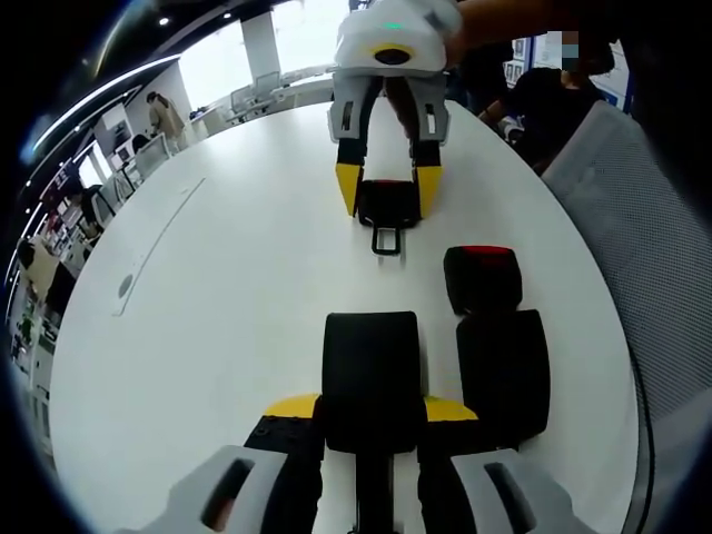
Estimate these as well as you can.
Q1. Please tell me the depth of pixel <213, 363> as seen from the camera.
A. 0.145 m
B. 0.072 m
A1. A

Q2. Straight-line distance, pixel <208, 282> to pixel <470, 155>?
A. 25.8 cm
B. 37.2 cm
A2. B

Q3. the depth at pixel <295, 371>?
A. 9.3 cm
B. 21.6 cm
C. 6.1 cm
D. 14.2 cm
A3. D

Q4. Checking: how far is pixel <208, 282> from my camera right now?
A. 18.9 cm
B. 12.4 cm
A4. A

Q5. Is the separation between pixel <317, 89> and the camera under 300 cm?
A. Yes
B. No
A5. A

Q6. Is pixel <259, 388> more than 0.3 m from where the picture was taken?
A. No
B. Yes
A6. A

